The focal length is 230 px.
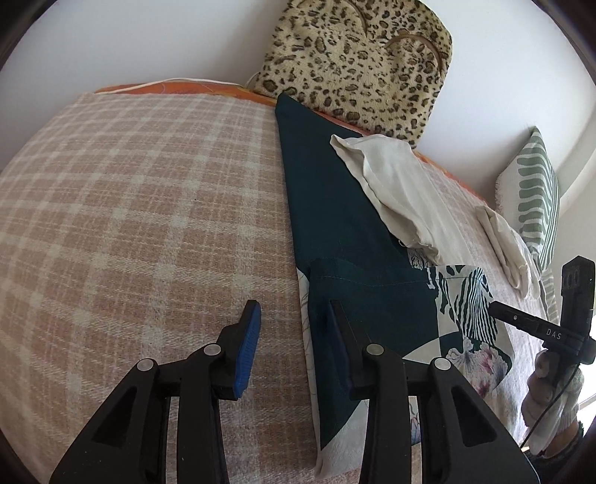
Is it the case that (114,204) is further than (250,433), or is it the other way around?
(114,204)

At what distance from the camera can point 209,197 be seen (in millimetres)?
164

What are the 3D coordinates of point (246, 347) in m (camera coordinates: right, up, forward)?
(-0.019, -0.040, 0.084)

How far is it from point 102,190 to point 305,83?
0.360 metres

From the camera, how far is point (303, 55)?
30.2 centimetres

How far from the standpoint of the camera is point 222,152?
20.1 centimetres

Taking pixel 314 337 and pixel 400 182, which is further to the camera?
pixel 400 182

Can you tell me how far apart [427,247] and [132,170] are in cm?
27.4

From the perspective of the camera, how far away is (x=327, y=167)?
232 millimetres

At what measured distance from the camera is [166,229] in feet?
0.447

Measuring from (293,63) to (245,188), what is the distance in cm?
30.6

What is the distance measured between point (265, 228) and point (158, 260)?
7.8cm

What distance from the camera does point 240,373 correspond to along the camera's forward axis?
70 millimetres

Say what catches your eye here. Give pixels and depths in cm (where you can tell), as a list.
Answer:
- green-striped cushion (536, 194)
- folded garment (354, 261): 16.5 cm
- plaid blanket (130, 205): 13.6 cm

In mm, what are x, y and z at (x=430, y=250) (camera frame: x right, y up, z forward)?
(131, -3, 190)

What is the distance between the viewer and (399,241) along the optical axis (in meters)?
0.196

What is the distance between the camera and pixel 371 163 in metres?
0.271

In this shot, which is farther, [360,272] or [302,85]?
[302,85]
